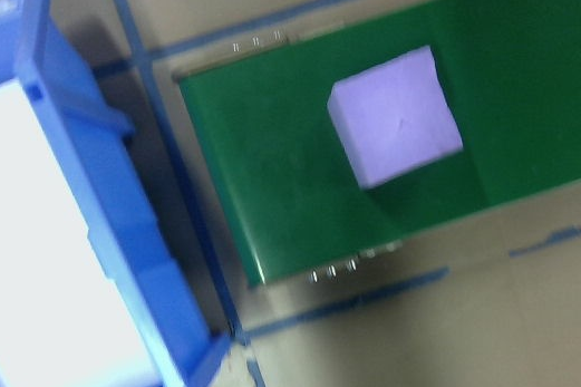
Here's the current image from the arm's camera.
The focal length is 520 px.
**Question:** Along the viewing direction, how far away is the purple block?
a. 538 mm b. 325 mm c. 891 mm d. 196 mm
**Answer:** b.

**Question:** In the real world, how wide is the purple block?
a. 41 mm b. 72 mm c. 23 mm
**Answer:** b.

